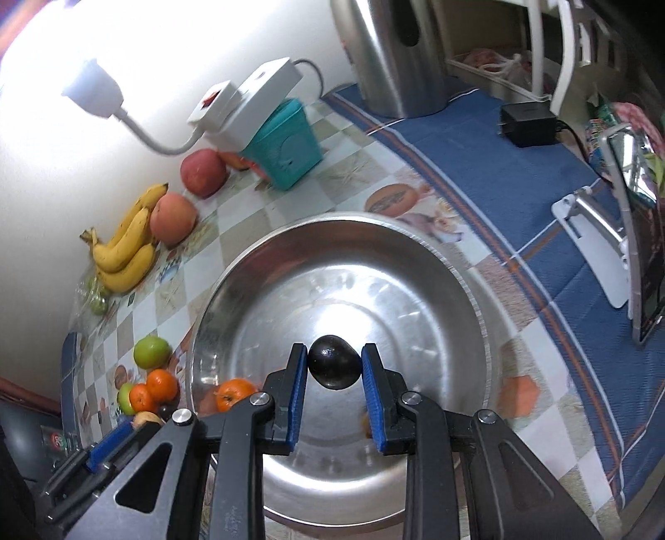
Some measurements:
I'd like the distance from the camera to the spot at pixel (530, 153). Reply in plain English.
Roughly 18.7cm from the viewpoint.
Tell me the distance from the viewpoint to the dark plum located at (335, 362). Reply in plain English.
Around 11.2cm.
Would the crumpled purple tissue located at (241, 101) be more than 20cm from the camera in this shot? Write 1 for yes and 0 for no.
No crumpled purple tissue in view, so I can't say.
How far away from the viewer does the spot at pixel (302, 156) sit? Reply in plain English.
Approximately 25.6cm.
